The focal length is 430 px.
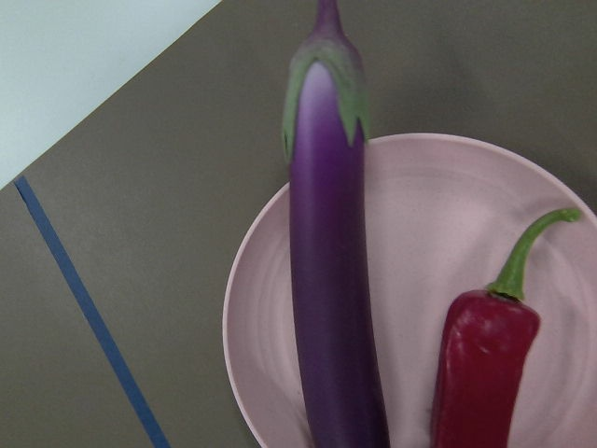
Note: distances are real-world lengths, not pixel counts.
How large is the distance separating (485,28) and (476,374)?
186 millimetres

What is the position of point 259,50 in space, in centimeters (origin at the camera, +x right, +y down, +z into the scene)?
(-2.4, -10.9, 27.0)

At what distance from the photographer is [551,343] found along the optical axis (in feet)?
0.712

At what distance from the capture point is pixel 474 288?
0.227 m

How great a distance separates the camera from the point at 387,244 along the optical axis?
0.238m

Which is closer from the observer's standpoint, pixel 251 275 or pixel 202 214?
pixel 251 275

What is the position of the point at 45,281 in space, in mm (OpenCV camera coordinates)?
(-174, 38, 298)

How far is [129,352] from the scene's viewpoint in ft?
0.917

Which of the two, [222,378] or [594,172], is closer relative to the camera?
[594,172]

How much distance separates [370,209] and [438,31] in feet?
0.358

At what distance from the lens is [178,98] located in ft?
0.929

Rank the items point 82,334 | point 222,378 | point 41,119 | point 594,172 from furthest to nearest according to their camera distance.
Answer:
point 41,119 → point 82,334 → point 222,378 → point 594,172

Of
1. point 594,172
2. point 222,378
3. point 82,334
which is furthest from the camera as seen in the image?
point 82,334

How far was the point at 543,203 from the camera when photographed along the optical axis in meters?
0.209

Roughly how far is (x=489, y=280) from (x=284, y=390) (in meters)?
0.126

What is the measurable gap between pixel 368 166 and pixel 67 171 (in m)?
0.210

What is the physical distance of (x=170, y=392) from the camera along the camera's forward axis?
0.892 feet

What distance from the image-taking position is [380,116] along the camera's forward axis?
9.90 inches

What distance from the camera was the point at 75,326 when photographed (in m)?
0.290

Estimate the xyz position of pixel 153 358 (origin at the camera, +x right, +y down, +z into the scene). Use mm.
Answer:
(-92, 85, 275)

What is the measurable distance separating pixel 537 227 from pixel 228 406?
0.656ft

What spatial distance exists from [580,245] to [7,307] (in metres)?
0.355
